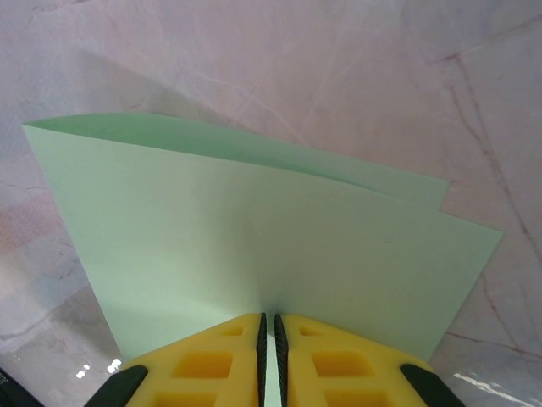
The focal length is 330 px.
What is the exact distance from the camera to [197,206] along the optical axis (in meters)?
0.080

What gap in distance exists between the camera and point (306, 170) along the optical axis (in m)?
0.066

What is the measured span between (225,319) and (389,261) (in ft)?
0.178

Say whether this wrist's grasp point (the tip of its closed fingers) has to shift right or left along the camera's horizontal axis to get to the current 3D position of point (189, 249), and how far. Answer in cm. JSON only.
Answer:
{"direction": "left", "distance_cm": 2.2}

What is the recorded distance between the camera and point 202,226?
0.271 ft

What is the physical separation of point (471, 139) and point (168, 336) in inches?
4.35

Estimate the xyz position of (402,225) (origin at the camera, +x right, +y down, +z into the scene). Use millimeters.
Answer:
(25, 4, 61)

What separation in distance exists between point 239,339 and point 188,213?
0.032m

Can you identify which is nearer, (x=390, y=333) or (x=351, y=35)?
(x=351, y=35)

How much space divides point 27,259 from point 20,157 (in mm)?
70

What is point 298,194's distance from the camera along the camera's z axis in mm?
68

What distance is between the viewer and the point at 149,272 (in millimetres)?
101

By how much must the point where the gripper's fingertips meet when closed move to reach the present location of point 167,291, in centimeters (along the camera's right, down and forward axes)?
(-3.2, -0.8, 1.0)

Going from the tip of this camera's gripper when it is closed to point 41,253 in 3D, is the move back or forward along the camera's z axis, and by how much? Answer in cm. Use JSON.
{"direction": "forward", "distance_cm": 6.6}

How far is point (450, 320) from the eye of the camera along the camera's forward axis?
66 mm

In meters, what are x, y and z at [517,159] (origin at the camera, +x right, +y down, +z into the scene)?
(0.037, -0.007, 0.049)

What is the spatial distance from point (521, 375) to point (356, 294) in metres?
0.033

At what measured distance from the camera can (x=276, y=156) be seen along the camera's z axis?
6.8 centimetres

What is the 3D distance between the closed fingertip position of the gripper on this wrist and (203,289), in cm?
2.3

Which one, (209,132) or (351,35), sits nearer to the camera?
(351,35)

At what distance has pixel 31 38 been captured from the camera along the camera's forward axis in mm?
94

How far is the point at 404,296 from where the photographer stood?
2.68 inches

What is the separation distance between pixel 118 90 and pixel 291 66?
5.0 cm

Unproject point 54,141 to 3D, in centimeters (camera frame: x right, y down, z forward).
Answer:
(-5.4, -1.6, 8.3)
